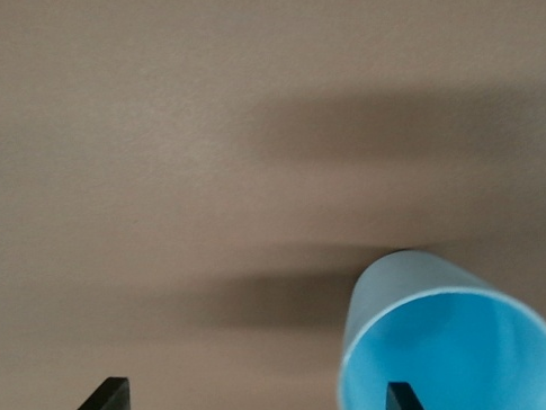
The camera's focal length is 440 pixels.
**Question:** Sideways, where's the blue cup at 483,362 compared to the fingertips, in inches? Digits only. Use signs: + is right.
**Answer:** 3.9

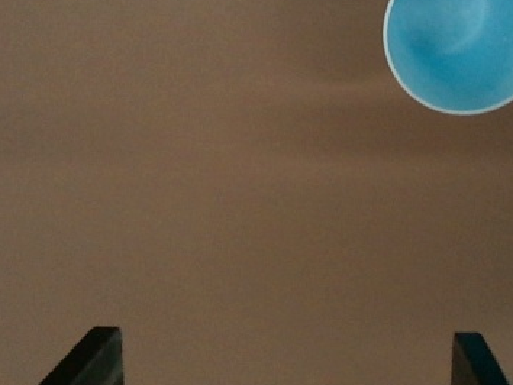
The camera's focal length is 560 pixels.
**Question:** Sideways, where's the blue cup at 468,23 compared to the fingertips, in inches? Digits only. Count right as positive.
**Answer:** 3.8

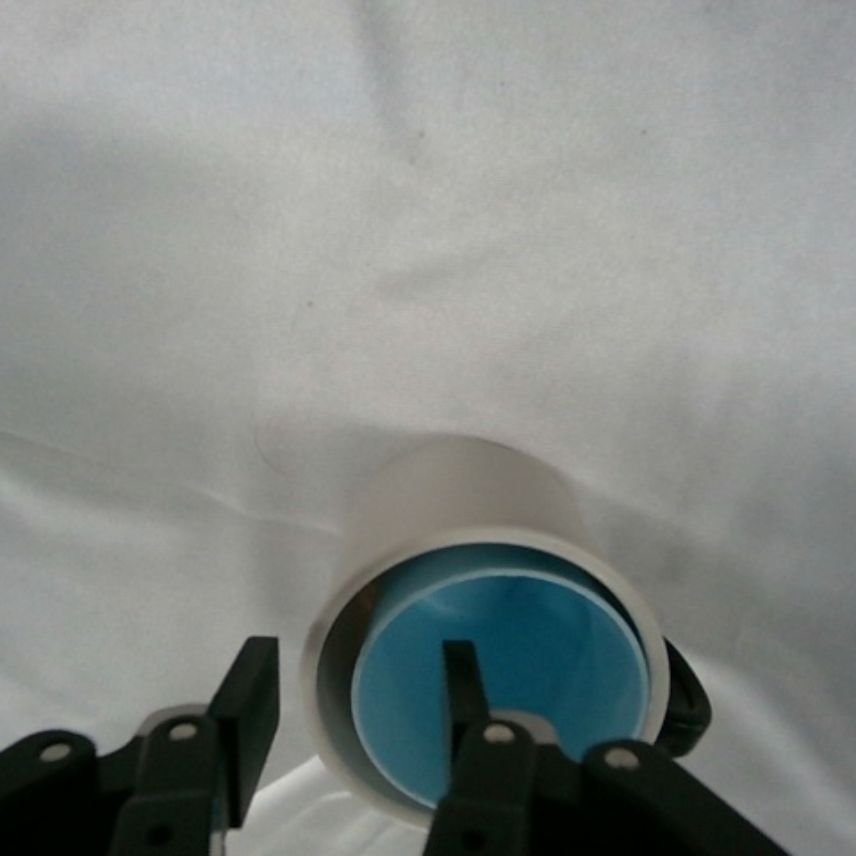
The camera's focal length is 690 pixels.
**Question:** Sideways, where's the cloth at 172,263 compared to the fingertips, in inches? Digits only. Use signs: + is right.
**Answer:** -2.6

